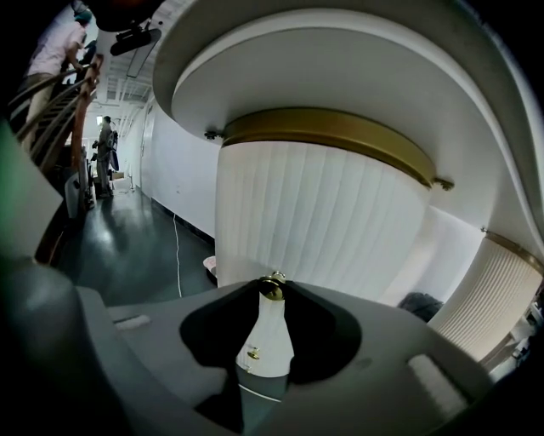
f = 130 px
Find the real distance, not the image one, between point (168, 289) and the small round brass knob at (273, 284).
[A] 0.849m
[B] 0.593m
A
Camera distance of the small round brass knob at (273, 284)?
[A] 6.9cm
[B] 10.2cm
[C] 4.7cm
B
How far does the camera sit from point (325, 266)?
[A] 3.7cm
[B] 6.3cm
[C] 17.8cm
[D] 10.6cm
D
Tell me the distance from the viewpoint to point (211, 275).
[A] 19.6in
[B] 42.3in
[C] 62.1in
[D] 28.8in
D
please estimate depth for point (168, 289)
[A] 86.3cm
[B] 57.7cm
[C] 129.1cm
B
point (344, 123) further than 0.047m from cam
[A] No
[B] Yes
B
